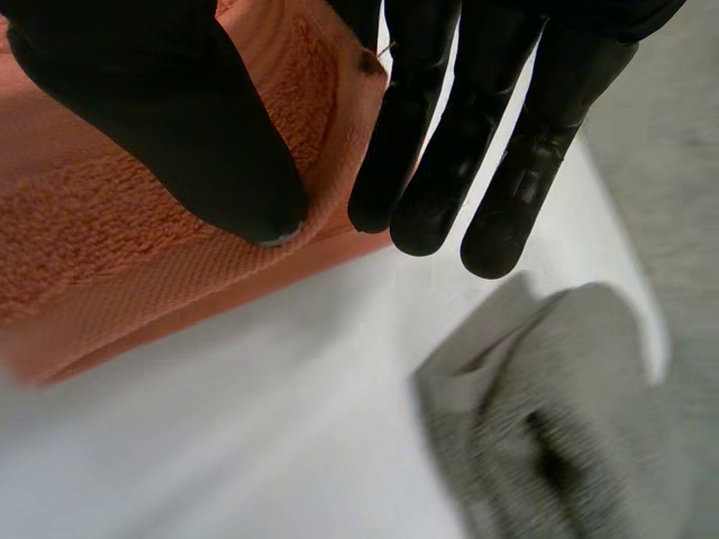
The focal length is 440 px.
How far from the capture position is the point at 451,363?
0.827ft

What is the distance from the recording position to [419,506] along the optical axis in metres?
0.222

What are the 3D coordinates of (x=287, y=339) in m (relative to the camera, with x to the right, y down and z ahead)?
(-0.031, 0.033, 0.200)

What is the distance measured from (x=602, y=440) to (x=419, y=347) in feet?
0.336

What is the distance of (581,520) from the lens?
0.669ft

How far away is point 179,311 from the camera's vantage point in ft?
0.563

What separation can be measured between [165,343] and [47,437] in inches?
1.78

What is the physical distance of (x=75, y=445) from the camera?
5.47 inches

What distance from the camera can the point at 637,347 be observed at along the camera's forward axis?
0.328 meters

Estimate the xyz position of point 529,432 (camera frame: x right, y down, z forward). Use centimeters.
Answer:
(8.5, 8.2, 21.5)

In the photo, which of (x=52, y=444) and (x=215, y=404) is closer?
(x=52, y=444)

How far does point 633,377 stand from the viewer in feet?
1.016

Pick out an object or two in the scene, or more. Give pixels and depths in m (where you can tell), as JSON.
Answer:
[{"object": "towel", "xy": [102, 248]}, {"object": "grey cloth", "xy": [562, 427], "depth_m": 0.215}]

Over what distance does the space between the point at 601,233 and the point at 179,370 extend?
515 millimetres

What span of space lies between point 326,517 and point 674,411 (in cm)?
64.5

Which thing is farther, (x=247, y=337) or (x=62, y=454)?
(x=247, y=337)

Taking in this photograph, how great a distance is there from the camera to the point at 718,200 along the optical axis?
0.513m

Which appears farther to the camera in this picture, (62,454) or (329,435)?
(329,435)
